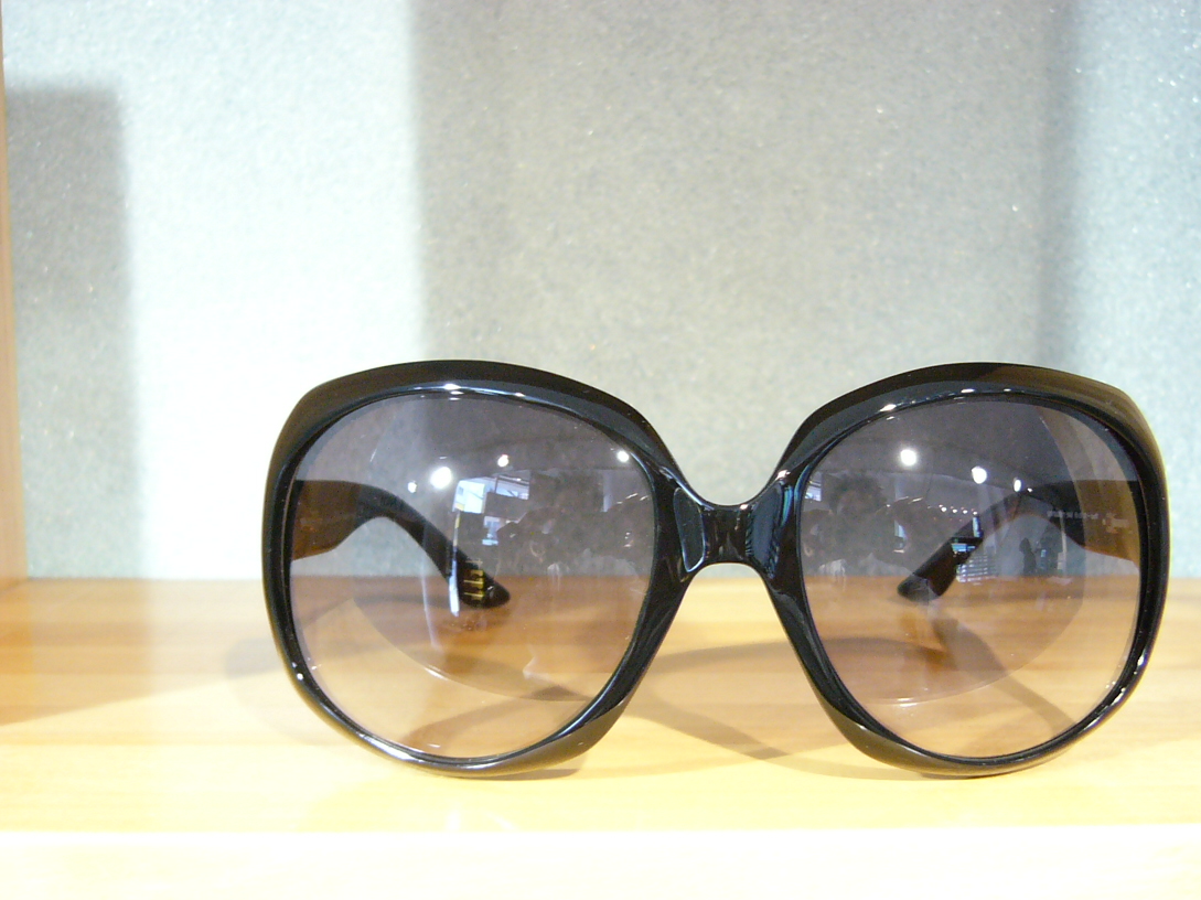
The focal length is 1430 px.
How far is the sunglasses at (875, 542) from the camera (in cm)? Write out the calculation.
Edges: (266, 565), (1169, 571)
True span ≈ 17.8 cm
Apparent span = √((1169 − 266)² + (571 − 565)²) = 903 px
Depth = focal length × true span ÷ apparent span = 1430 × 17.8 ÷ 903 = 28.2 cm
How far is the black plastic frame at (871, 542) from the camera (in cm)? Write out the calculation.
Edges: (266, 565), (1166, 565)
True span ≈ 17.7 cm
Apparent span = 1166 − 266 = 900 px
Depth = focal length × true span ÷ apparent span = 1430 × 17.7 ÷ 900 = 28.1 cm
